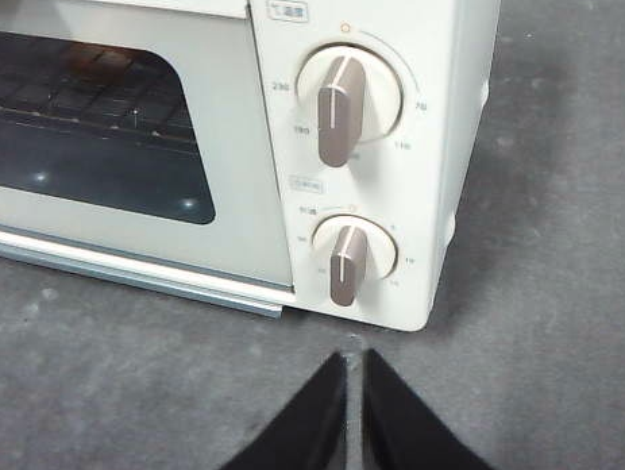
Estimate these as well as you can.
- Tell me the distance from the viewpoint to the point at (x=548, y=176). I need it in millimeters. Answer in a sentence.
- Relative to the camera, the point at (x=548, y=176) sits at a depth of 391 millimeters.
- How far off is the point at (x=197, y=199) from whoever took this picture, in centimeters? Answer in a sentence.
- The depth of the point at (x=197, y=199) is 27.2 centimeters.
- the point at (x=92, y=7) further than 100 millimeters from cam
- Yes.
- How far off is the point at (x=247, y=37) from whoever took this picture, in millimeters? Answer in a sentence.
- In camera coordinates, the point at (x=247, y=37) has a depth of 198 millimeters.
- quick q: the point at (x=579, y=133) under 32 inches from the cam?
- Yes.
